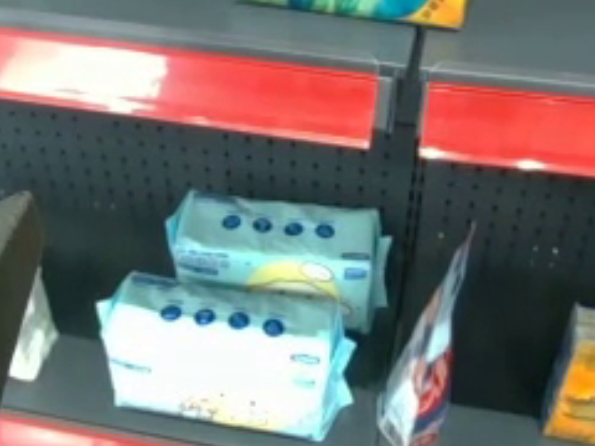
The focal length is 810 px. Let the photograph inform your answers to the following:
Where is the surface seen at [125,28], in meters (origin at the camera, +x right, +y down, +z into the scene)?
(-0.095, -0.107, 0.453)

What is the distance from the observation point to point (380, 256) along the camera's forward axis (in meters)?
0.790

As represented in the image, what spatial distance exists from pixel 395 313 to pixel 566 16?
16.66 inches

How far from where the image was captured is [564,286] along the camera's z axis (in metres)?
0.816

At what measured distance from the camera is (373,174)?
2.591 ft

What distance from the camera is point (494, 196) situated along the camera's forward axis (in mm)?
775

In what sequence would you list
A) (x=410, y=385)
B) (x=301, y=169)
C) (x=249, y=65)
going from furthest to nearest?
(x=301, y=169), (x=410, y=385), (x=249, y=65)

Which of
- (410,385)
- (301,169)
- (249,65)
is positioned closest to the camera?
(249,65)

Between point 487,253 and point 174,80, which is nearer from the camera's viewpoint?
point 174,80

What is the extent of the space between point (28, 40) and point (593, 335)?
470 millimetres

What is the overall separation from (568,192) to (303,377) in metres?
0.303

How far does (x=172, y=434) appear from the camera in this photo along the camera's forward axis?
0.724 metres

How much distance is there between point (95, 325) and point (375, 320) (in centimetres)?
29.1

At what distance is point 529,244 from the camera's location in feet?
2.606

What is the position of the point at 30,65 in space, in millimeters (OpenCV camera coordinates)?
(-151, -89, 461)

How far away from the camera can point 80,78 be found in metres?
0.458

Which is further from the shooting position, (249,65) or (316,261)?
(316,261)

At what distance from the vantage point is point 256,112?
1.464 ft

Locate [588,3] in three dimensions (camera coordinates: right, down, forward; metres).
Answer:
(0.175, -0.132, 0.496)

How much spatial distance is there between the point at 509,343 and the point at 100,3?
529mm

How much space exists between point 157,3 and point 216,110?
0.079 m

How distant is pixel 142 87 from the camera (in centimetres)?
45.3

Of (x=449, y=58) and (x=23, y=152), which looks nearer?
(x=449, y=58)
